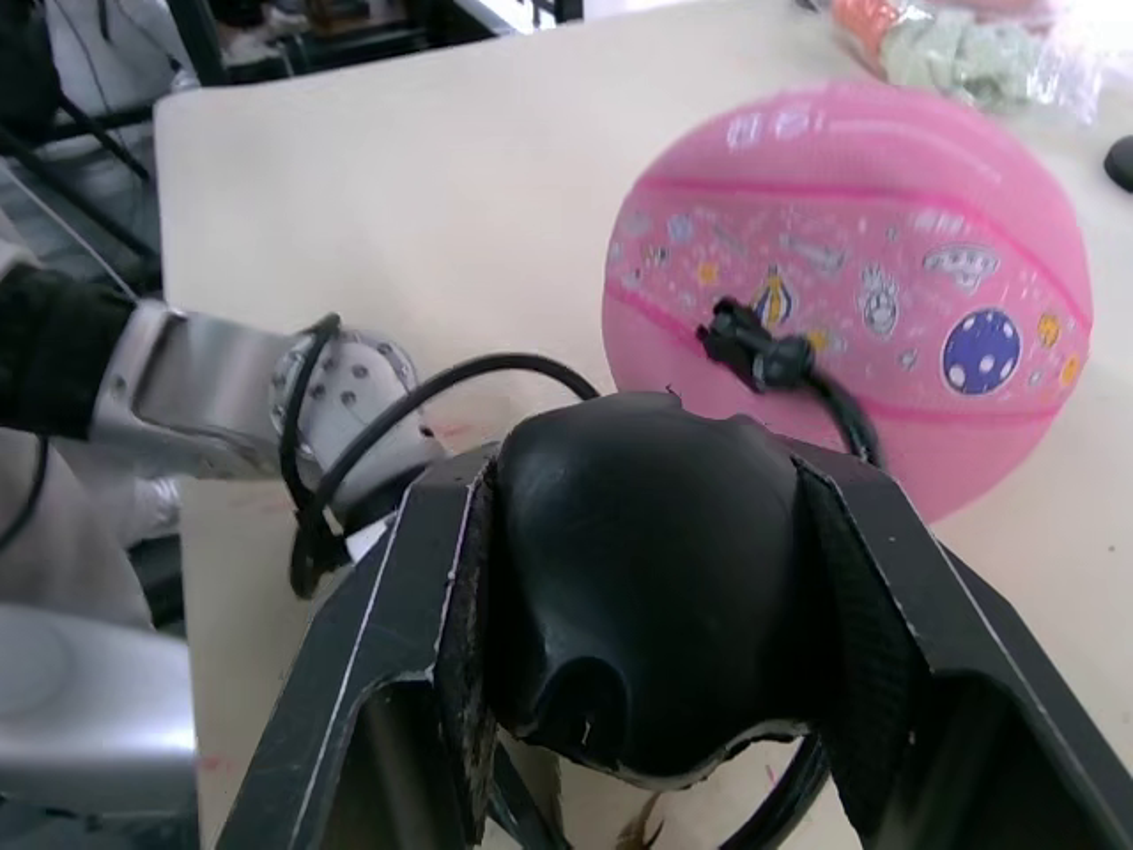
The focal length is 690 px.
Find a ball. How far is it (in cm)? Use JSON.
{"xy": [882, 225], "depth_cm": 20.9}
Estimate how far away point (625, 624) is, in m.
0.066
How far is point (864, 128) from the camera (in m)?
0.219
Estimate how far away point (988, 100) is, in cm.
53.9
